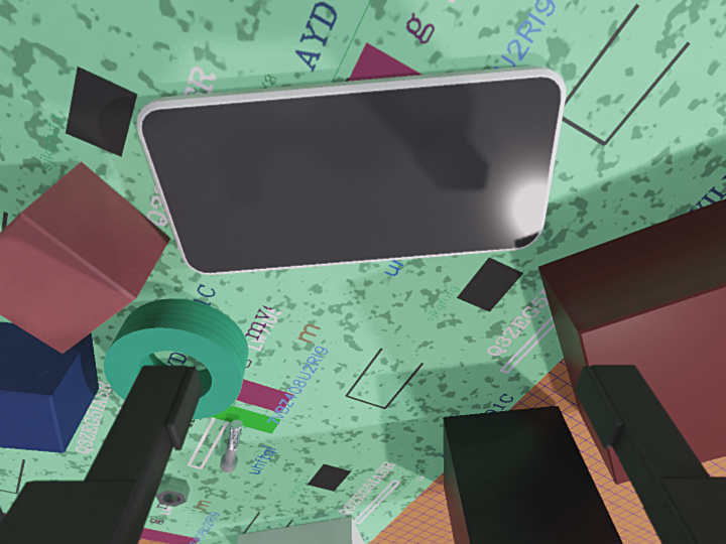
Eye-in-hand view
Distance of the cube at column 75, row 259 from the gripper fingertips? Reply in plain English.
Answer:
10.2 centimetres from the fingertips.
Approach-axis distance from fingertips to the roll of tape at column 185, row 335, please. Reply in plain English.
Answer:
That'd be 4.9 centimetres.
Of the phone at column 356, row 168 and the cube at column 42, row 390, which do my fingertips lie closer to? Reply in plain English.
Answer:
The closer one is the phone.
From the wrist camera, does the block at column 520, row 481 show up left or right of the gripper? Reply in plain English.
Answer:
Right, no doubt.
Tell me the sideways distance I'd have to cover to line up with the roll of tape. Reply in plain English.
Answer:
About 7.9 centimetres left.
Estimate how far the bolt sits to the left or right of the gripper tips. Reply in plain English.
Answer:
Best guess: 7.8 centimetres left.
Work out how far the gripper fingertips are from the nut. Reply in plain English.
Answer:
About 20.6 centimetres straight-line.
